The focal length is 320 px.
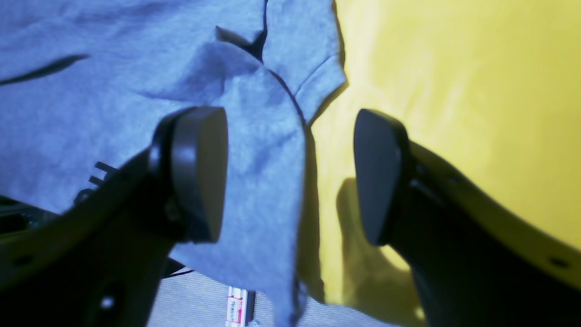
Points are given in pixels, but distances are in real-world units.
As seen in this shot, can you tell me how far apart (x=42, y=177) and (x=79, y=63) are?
0.110m

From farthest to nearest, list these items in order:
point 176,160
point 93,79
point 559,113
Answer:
point 93,79, point 559,113, point 176,160

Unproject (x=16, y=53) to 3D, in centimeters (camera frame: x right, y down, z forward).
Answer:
(-26.7, -10.7, 30.4)

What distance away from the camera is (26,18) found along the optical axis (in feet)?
1.005

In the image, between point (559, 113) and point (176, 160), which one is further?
point (559, 113)

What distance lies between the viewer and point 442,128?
0.215m

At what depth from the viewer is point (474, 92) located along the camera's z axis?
0.212 meters

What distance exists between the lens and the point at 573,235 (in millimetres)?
194

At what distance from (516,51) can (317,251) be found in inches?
7.41

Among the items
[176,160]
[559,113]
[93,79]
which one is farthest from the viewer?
[93,79]

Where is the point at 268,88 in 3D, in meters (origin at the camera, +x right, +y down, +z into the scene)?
(-0.016, -0.056, 0.237)

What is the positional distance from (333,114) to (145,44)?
0.566 ft

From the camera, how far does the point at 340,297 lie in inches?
9.10

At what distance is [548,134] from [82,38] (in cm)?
37.1

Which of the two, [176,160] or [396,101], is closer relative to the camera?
[176,160]

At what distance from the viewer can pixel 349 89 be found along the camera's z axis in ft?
0.755

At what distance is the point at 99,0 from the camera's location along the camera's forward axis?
27.8 cm

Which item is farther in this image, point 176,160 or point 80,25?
point 80,25

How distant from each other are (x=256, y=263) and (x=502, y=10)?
0.240 metres

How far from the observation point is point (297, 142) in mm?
230

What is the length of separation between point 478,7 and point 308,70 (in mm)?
120

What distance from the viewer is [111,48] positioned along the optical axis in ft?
0.914

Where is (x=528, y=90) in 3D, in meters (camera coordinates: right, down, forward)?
(0.151, -0.046, 0.203)
